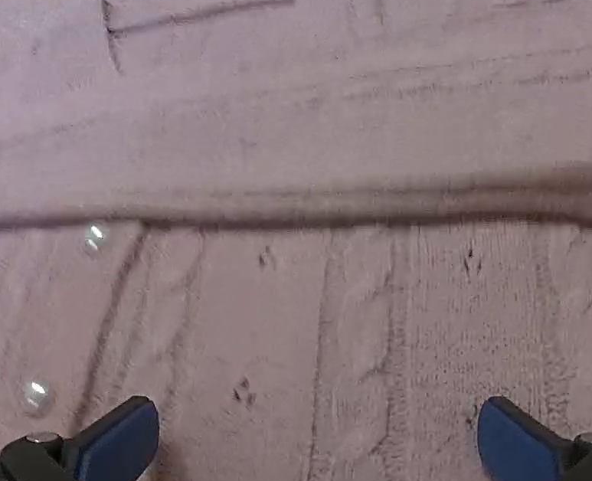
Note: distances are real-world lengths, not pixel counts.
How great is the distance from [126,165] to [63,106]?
0.09 m

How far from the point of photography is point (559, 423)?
138 millimetres

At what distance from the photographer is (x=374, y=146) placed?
0.712 feet

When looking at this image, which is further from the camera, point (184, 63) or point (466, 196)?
point (184, 63)

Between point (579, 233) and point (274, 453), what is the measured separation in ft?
0.40

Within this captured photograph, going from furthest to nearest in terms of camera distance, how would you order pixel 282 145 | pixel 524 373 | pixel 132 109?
pixel 132 109 > pixel 282 145 > pixel 524 373

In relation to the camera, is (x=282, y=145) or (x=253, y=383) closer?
(x=253, y=383)

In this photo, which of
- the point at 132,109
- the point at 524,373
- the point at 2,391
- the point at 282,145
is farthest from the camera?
the point at 132,109

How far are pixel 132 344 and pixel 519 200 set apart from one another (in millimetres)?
139

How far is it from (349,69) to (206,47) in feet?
0.32

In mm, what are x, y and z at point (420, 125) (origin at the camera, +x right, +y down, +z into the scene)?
(49, -47, 222)

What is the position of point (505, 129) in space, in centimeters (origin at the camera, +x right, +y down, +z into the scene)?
(8.1, -4.4, 20.8)

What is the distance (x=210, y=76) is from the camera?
0.28 m

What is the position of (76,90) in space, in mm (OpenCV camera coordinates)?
(-125, -86, 299)

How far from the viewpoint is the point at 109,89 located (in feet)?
0.95

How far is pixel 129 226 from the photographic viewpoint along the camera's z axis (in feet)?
0.71

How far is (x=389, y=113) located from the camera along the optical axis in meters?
0.23

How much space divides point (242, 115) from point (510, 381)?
0.16 meters

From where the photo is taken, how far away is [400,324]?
172mm

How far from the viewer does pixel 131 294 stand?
198 millimetres

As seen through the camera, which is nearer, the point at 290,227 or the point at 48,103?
the point at 290,227

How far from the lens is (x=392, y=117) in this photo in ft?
0.75

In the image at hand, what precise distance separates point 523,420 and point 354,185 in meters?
0.11
